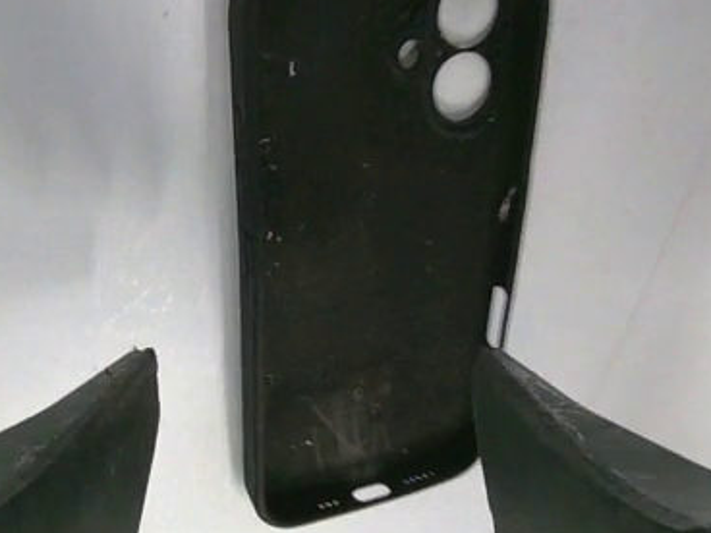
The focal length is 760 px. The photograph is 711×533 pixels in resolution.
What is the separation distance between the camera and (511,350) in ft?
0.765

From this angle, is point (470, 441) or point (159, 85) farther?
point (470, 441)

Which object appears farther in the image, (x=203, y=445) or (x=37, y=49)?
(x=203, y=445)

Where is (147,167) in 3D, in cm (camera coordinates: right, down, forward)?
(-4.5, -2.1, 16.1)

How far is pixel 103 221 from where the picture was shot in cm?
16.1

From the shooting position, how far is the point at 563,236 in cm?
22.3

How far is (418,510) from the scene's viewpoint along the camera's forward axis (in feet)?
0.804

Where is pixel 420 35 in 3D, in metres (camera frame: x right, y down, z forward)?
(0.015, -0.053, 0.174)

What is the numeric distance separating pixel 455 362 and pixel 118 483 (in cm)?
12.3

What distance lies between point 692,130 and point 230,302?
147 millimetres

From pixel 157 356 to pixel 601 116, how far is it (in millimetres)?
135

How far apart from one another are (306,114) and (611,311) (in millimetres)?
132

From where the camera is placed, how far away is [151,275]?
171 mm

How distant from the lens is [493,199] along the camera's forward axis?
20.3 cm

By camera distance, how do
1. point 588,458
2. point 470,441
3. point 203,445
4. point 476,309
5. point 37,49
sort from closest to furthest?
point 588,458 < point 37,49 < point 203,445 < point 476,309 < point 470,441

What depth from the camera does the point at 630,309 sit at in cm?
25.0

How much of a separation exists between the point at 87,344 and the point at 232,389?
0.131 feet

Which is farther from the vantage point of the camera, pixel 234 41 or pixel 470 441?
pixel 470 441

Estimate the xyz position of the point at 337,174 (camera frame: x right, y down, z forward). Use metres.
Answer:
(-0.004, -0.021, 0.178)

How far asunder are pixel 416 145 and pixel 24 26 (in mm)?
91

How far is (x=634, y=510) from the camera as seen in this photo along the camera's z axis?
76mm

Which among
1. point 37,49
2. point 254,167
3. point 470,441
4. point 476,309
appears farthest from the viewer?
point 470,441

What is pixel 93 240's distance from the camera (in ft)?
0.530
